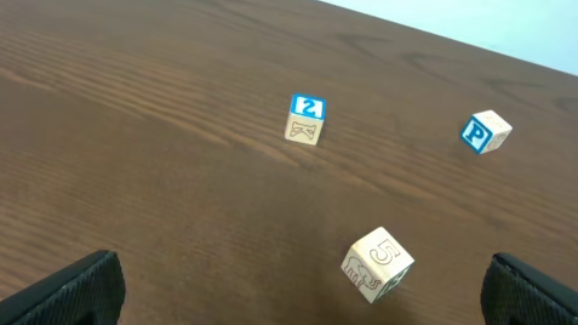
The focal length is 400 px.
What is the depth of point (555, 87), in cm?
53.1
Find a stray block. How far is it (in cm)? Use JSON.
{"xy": [305, 119], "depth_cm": 32.9}
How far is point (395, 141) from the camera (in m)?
0.376
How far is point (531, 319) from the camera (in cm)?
7.6
